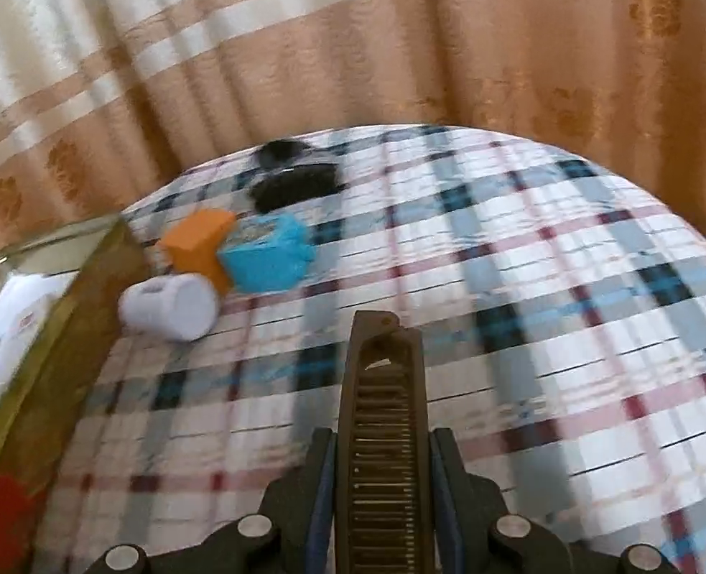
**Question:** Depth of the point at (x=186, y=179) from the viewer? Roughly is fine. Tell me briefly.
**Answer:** About 41 centimetres from the camera.

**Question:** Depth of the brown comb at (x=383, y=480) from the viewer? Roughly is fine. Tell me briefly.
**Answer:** About 10 centimetres from the camera.

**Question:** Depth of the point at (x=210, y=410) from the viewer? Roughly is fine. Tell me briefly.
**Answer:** About 19 centimetres from the camera.

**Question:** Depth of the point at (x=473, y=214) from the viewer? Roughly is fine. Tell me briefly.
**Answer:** About 24 centimetres from the camera.

